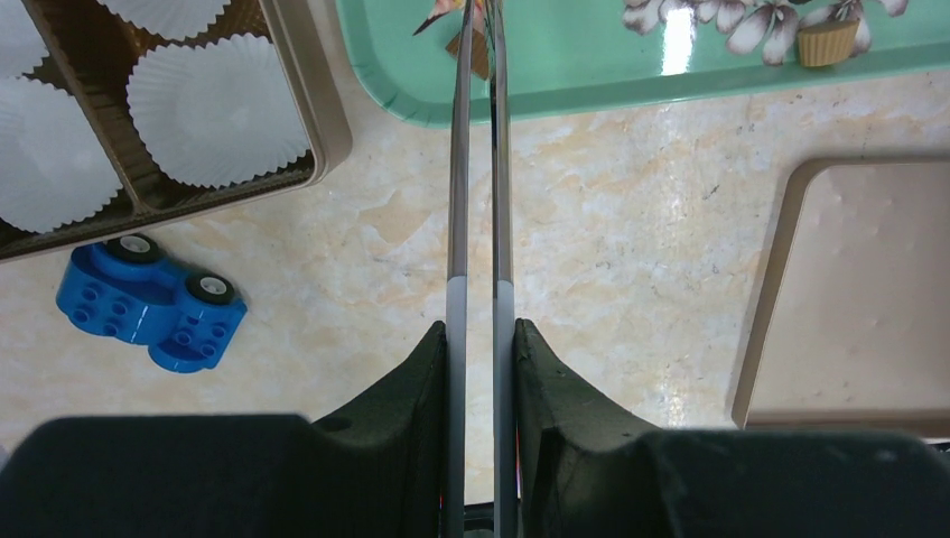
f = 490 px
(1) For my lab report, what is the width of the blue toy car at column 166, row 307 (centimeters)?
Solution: Something like 5.2 centimeters.
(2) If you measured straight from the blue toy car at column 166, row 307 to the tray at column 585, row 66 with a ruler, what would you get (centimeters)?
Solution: Around 26.9 centimeters, point to point.
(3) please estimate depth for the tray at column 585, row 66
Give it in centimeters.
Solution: About 25.4 centimeters from the camera.
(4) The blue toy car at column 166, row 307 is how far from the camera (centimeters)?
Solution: 27.5 centimeters or so.
